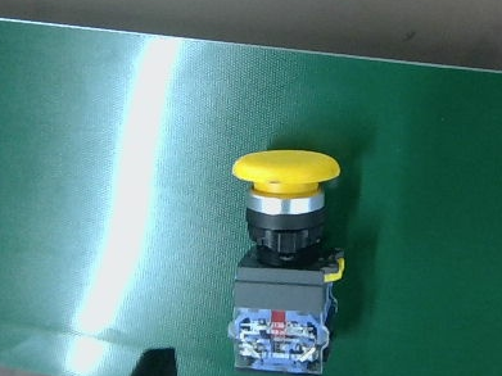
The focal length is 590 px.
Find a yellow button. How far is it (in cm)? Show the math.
Location: (286, 173)
Edges: (234, 173), (339, 173)
Apparent span = 339 − 234 = 105 px
Actual span ≈ 3.9 cm
Distance = focal length × actual span / apparent span = 590 × 3.9 / 105 = 21.9 cm
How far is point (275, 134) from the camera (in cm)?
23.7
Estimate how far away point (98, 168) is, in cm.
25.0
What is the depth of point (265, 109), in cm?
23.6
